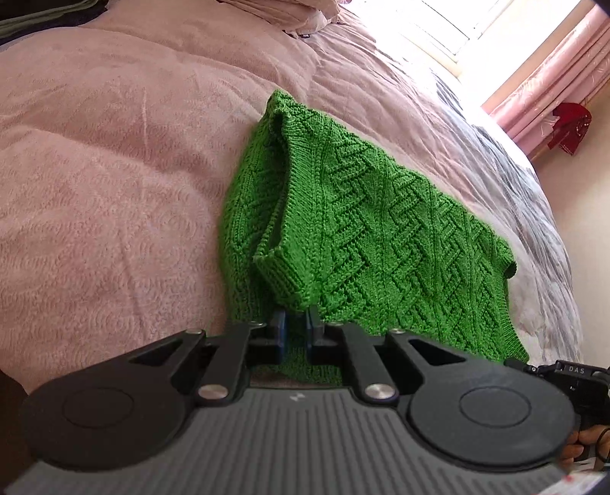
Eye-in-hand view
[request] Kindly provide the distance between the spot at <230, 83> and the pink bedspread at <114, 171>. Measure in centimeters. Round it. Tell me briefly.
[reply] Close to 20 cm.
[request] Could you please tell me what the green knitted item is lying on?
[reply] On a bed with pink bedding
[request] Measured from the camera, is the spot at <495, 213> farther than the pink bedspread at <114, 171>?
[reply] Yep
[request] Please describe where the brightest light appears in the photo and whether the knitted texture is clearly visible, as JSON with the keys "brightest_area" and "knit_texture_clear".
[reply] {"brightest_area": "upper right", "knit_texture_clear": true}
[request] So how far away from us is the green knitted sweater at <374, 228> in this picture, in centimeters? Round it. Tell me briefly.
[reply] Close to 24 cm.
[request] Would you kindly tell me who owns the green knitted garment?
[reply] I'm afraid the photo doesn't show who owns it.
